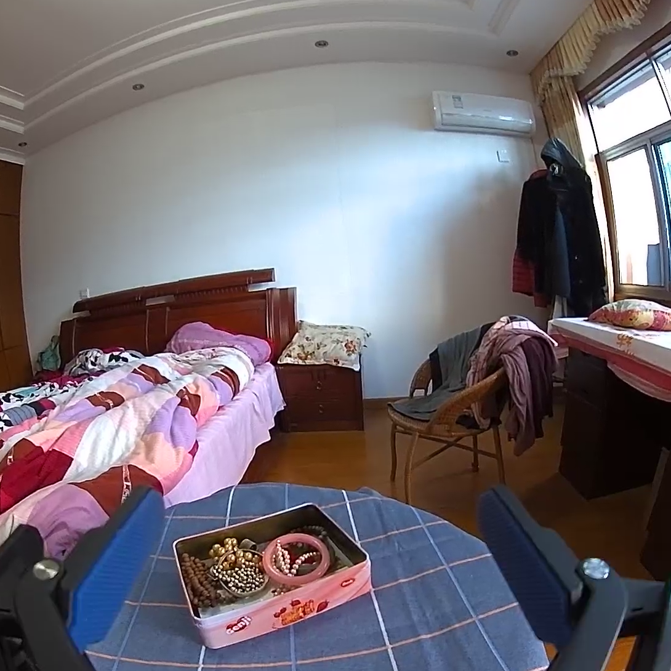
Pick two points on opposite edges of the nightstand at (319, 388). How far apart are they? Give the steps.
Real size ≈ 42.6 cm
Edges: (319, 365), (320, 430)
Apparent size = √((320 − 319)² + (430 − 365)²) = 65 px
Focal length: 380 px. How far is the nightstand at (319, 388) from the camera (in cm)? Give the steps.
Depth = focal length × real size / apparent size = 380 × 42.6 / 65 = 249.0 cm
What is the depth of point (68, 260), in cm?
272.3
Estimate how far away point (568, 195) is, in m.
1.67
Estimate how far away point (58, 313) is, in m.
2.83
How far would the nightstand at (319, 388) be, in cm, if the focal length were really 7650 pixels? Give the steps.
Depth = focal length × real size / apparent size = 7650 × 42.6 / 65 = 5013.7 cm
